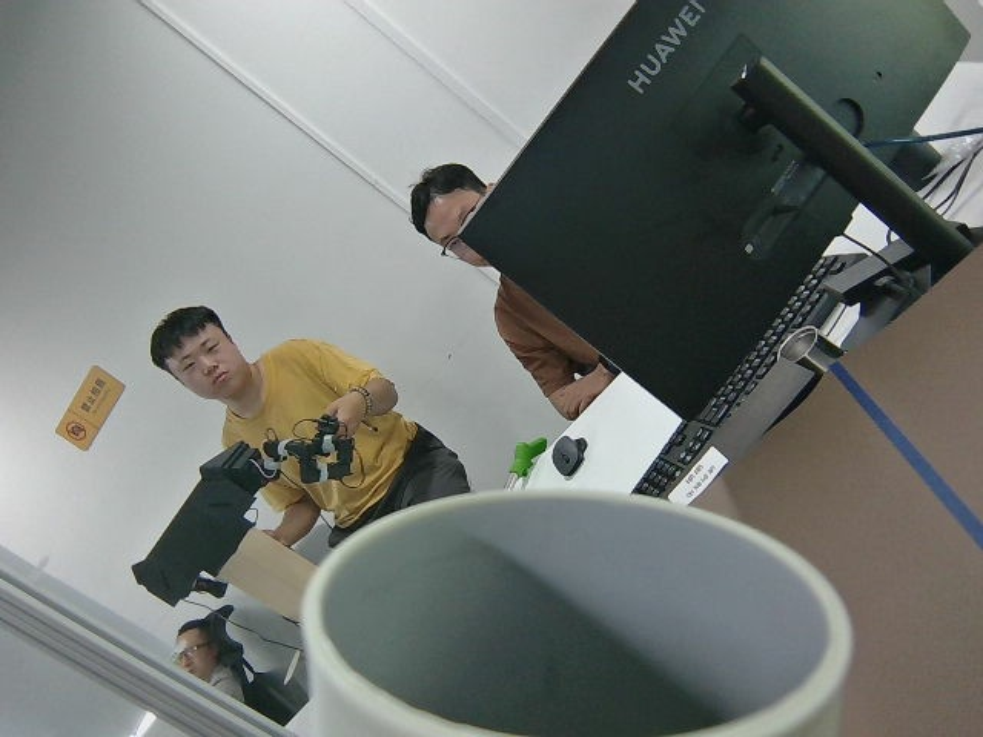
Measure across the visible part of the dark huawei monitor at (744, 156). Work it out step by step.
True size ≈ 31.9 cm
Edges: (602, 45), (841, 231)
Apparent size = √((841 − 602)² + (231 − 45)²) = 303 px
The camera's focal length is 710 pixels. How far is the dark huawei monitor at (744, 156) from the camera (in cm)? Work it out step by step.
Distance from the camera = focal length × true size / apparent size = 710 × 31.9 / 303 = 74.7 cm
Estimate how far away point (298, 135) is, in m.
2.486
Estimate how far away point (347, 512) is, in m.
2.022
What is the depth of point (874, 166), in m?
0.646
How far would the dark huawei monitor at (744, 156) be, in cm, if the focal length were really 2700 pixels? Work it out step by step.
Distance from the camera = focal length × true size / apparent size = 2700 × 31.9 / 303 = 284.3 cm
